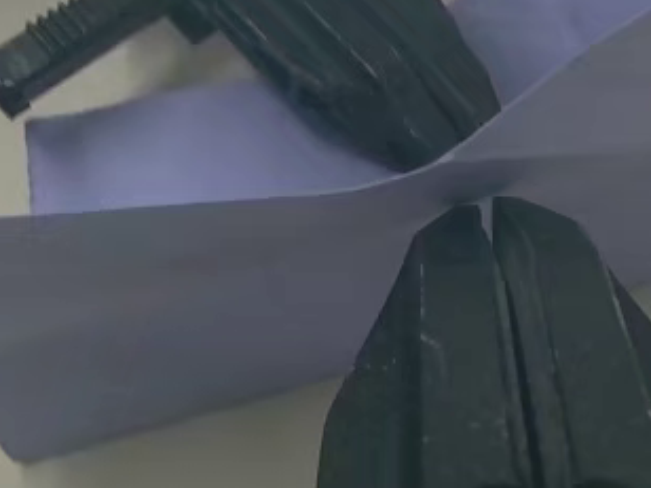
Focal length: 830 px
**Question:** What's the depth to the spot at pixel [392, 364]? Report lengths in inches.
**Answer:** 2.8 inches

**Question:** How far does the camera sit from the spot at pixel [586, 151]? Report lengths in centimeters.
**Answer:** 9.9 centimeters

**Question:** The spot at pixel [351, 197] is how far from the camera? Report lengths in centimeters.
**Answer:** 9.4 centimeters

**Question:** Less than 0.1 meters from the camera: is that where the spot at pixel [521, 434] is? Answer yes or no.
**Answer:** yes

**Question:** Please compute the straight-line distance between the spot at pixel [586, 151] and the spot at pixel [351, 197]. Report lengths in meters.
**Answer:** 0.030 meters

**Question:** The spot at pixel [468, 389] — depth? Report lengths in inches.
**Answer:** 2.5 inches

